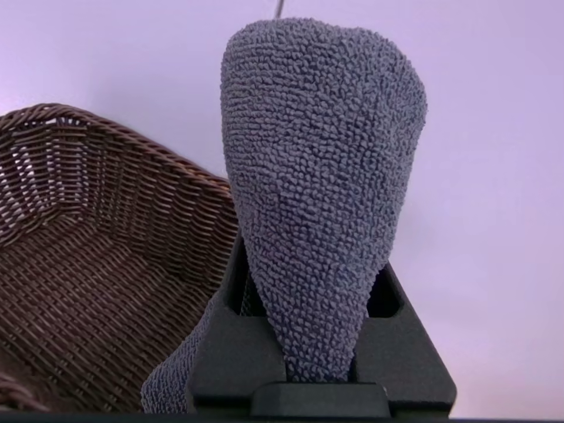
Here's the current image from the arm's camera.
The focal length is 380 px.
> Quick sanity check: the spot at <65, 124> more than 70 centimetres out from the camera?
no
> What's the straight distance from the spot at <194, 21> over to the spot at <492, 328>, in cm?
about 30.0 centimetres
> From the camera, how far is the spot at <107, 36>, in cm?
about 30.7 centimetres
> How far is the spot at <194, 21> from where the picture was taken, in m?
about 0.269 metres
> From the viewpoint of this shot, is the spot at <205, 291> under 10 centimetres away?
no
